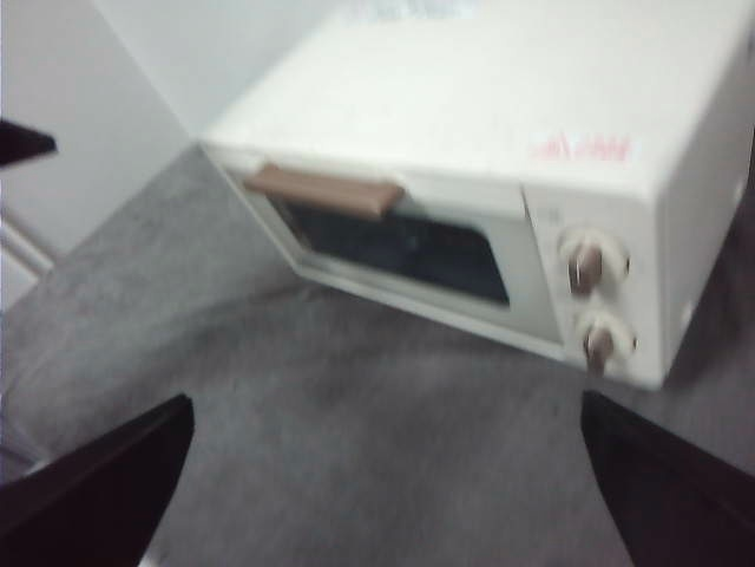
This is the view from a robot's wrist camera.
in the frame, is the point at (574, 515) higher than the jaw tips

No.

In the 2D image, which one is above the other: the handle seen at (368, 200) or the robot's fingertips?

The handle seen at (368, 200) appears above the robot's fingertips in the 2D image.

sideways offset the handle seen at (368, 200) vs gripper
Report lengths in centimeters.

Should be 1.2 cm to the left.

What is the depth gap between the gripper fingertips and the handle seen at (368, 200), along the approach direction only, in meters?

Close to 0.214 m.

